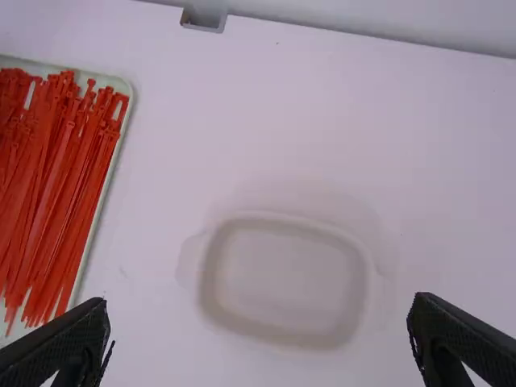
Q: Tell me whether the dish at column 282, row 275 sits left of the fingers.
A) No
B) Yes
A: A) No
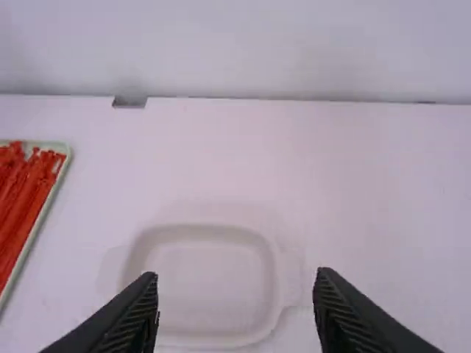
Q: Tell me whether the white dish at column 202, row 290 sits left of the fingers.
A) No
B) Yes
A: B) Yes
